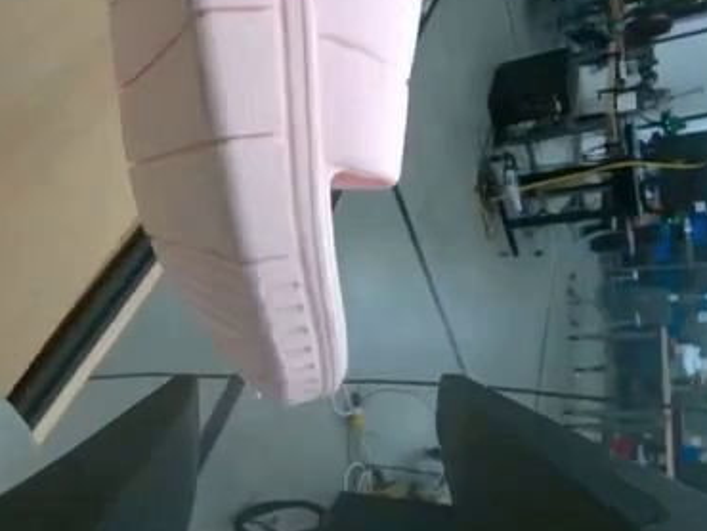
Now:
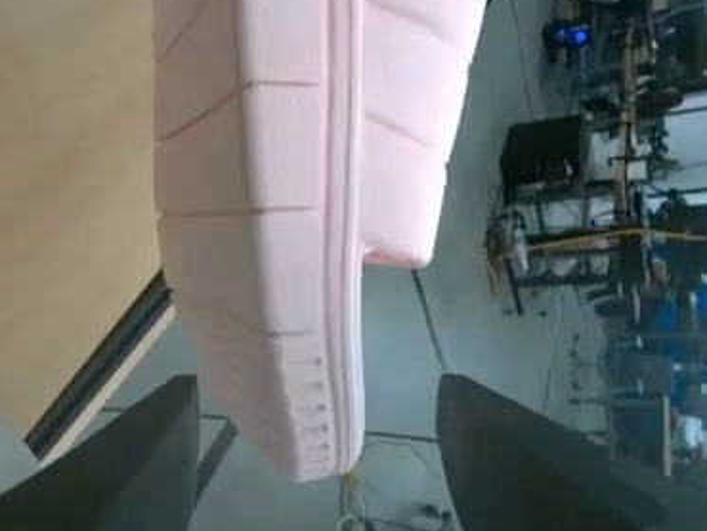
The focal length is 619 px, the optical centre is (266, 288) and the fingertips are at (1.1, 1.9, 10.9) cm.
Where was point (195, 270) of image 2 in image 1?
[171, 211]
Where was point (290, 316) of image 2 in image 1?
[263, 242]
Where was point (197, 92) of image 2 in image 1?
[155, 30]
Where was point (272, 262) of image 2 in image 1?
[241, 191]
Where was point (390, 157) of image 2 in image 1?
[349, 75]
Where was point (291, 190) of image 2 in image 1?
[252, 115]
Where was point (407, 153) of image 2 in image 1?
[366, 70]
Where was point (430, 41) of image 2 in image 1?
out of view
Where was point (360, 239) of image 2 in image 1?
[326, 160]
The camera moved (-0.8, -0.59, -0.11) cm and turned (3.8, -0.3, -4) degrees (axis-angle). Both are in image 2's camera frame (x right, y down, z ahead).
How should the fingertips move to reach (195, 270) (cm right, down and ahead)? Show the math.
Match in image 1: (171, 211)
Lens distortion: small
Without the rotation = (171, 211) rotated by (-3.8, 0.3, 4) degrees = (179, 246)
Parallax in y = 246 − 270 = -24 px
Pixels from centre = 246 − 288 = -42 px
Depth = (focal length × move down − pixels from centre × move ahead) ÷ parallax = (619 × (-0.59) − (-42) × (-0.11)) ÷ (-24) = (-365.21 − 4.62) ÷ (-24) = -369.83 ÷ (-24) = 15.4 cm
Right of the camera = (x − centre x) × depth ÷ focal length = (195 − 266) × 15.4 ÷ 619 = -1.8 cm
Down from the camera = (y − centre y) × depth ÷ focal length = (270 − 288) × 15.4 ÷ 619 = -0.4 cm
Offset = (right, down, depth) − fingertips = (-1.8, -0.4, 15.4) − (1.1, 1.9, 10.9) = (-2.9, -2.3, 4.5) cm
If I closed now, would that point be between the fingertips? no
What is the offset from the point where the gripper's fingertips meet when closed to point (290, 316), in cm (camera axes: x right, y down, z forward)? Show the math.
Match in image 1: (263, 242)
Lens distortion: small
Without the rotation = (263, 242) rotated by (-3.8, 0.3, 4) degrees = (268, 283)
Parallax in y = 283 − 316 = -33 px
Pixels from centre = 283 − 288 = -5 px
Depth = (focal length × move down − pixels from centre × move ahead) ÷ parallax = (619 × (-0.59) − (-5) × (-0.11)) ÷ (-33) = (-365.21 − 0.55) ÷ (-33) = -365.76 ÷ (-33) = 11.1 cm
Right of the camera = (x − centre x) × depth ÷ focal length = (290 − 266) × 11.1 ÷ 619 = 0.4 cm
Down from the camera = (y − centre y) × depth ÷ focal length = (316 − 288) × 11.1 ÷ 619 = 0.5 cm
Offset = (right, down, depth) − fingertips = (0.4, 0.5, 11.1) − (1.1, 1.9, 10.9) = (-0.7, -1.4, 0.2) cm
If I closed now, would that point be between the fingertips? maybe
